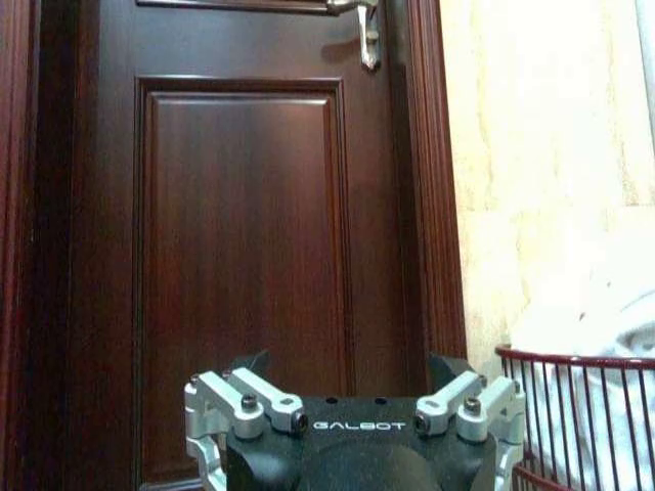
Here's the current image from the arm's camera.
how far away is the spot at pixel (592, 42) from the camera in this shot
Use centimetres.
75.8 cm

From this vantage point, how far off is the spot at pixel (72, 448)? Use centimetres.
60.3 cm

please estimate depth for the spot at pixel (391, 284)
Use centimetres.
72.5 cm

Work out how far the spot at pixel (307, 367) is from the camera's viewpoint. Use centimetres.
68.8 cm

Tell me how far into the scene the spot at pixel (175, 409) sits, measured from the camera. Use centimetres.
64.1 cm

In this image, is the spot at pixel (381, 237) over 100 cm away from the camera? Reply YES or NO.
NO

